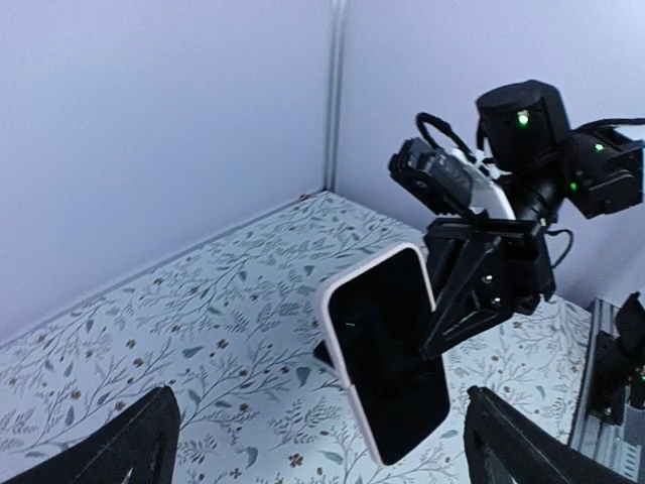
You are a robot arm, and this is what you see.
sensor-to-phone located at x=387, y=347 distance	196 millimeters
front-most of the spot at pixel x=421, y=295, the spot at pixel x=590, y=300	the spot at pixel x=421, y=295
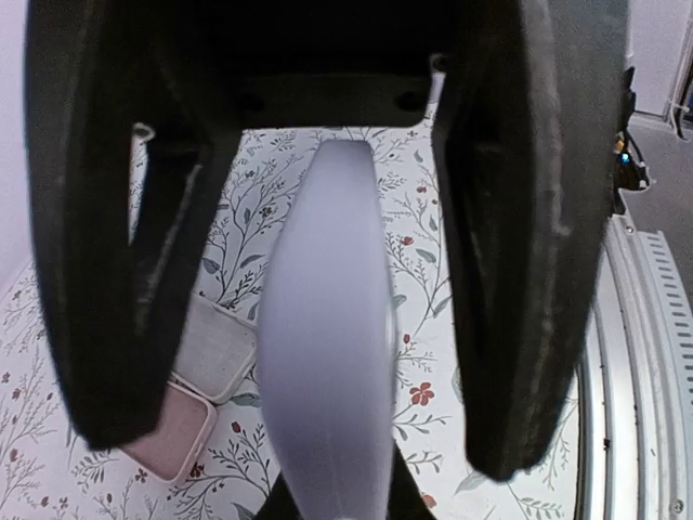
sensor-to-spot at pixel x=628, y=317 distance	254 millimeters
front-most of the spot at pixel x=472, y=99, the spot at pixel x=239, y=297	the spot at pixel x=472, y=99
